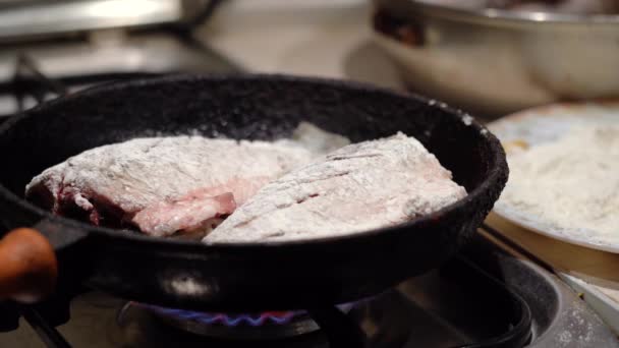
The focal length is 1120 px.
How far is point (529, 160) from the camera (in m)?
0.681
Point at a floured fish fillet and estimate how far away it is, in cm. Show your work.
Location: (164, 181)
Edge pixels: (27, 197), (315, 155)
Span in the image = sqrt((315 - 27)**2 + (197 - 155)**2) = 291 px
Physical span ~ 14.2 cm
Distance from the camera = focal length * physical span / span in the image = 1120 * 14.2 / 291 = 54.7 cm
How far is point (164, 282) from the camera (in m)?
0.472
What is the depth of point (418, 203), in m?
0.517
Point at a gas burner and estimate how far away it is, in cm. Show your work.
Location: (238, 323)
Edge pixels: (122, 310), (358, 302)
Span in the image = sqrt((358 - 122)**2 + (310 - 302)**2) = 236 px
Physical span ~ 11.7 cm
Distance from the camera = focal length * physical span / span in the image = 1120 * 11.7 / 236 = 55.5 cm
